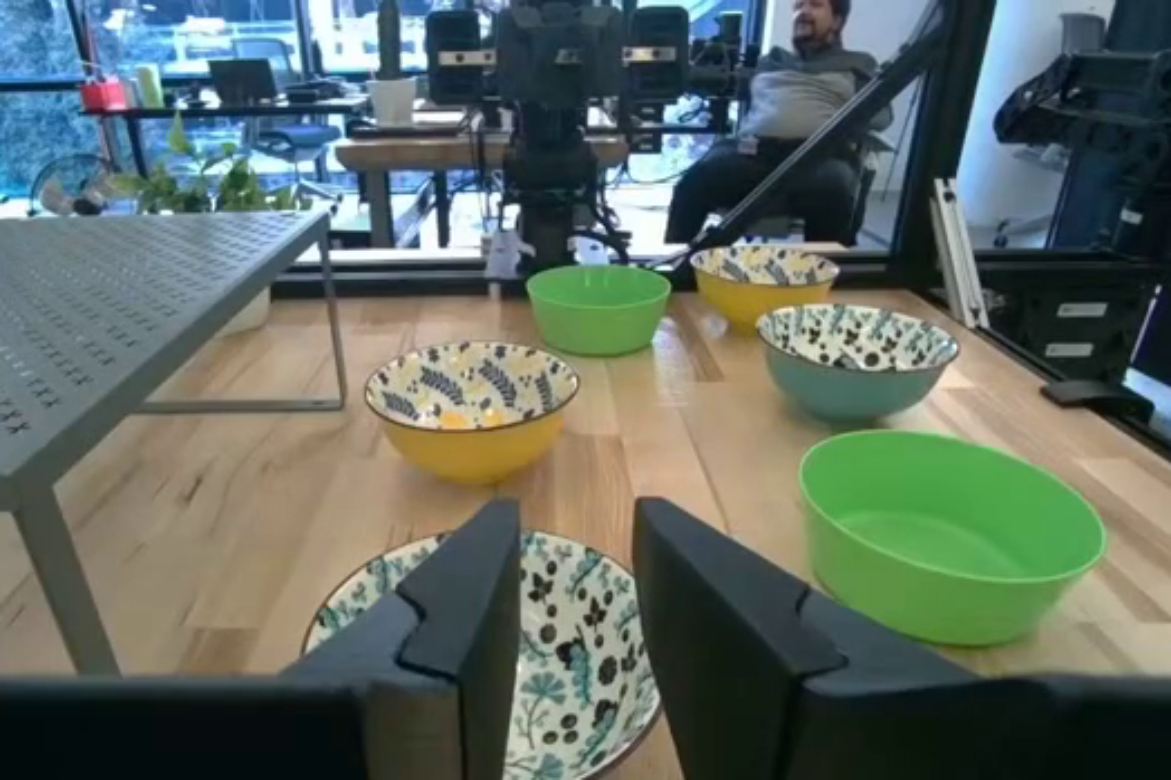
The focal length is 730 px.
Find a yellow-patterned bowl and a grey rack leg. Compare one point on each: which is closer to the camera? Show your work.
Yellow-patterned bowl: pixel (468, 398), depth: about 46.4 cm
Grey rack leg: pixel (41, 521), depth: about 19.4 cm
Depths: 19.4 < 46.4
Answer: grey rack leg
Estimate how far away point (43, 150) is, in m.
3.790
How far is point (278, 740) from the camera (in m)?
0.036
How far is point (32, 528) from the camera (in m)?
0.191
